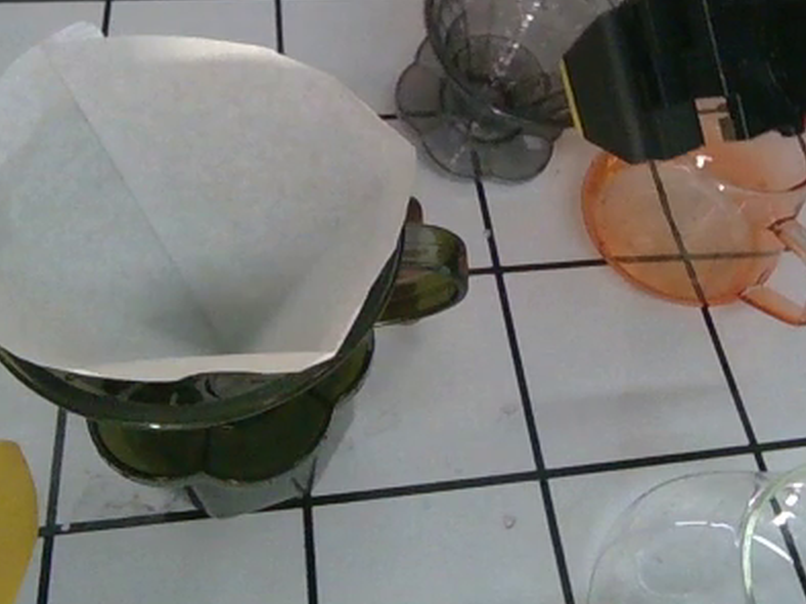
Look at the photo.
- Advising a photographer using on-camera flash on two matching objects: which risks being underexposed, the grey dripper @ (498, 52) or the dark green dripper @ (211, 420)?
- the grey dripper
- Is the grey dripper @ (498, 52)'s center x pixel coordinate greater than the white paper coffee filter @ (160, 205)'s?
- yes
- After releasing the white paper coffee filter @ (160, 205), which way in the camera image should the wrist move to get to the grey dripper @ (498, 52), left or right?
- right
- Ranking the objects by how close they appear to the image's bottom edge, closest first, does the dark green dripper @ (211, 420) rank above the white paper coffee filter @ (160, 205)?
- yes
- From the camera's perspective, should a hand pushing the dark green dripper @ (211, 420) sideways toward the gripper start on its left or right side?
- left
